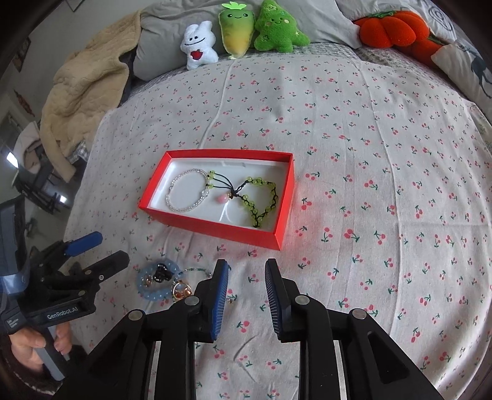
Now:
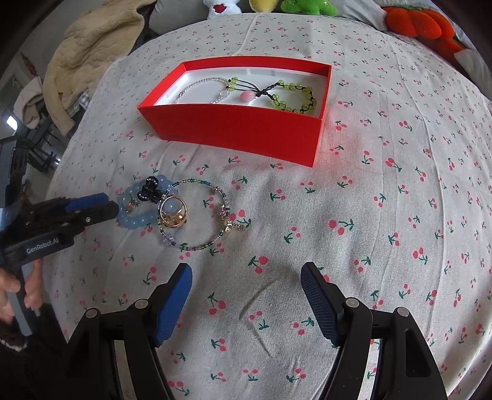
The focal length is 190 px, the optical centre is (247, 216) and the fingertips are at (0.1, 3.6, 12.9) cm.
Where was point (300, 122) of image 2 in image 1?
[261, 235]
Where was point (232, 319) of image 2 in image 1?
[229, 360]
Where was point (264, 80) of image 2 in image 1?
[237, 173]
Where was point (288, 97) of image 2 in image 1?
[256, 193]
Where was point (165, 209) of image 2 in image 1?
[175, 287]
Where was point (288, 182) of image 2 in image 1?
[260, 268]
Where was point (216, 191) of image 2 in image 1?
[209, 275]
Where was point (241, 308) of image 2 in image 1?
[234, 354]
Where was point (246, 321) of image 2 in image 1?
[237, 361]
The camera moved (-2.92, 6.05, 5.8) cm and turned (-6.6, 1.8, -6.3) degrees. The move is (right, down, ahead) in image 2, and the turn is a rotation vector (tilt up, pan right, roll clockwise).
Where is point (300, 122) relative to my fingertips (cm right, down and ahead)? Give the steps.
Match in image 1: (261, 235)
Lens distortion: too large to triangulate
Depth by eye ≈ 11.1 cm
Right of the camera ≈ 3.6 cm
Down from the camera ≈ -6.2 cm
Offset = (right, down, depth) - fingertips = (3.6, -6.2, 11.1) - (0.1, 3.6, 12.9) = (3.5, -9.8, -1.8) cm
If I closed now, would that point be between the fingertips? no
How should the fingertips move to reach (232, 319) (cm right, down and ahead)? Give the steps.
Match in image 1: (229, 360)
Lens distortion: too large to triangulate
Depth by eye ≈ 11.6 cm
Right of the camera ≈ -1.0 cm
Down from the camera ≈ 7.0 cm
Offset = (right, down, depth) - fingertips = (-1.0, 7.0, 11.6) - (0.1, 3.6, 12.9) = (-1.1, 3.4, -1.3) cm
If I closed now, would that point be between the fingertips? no
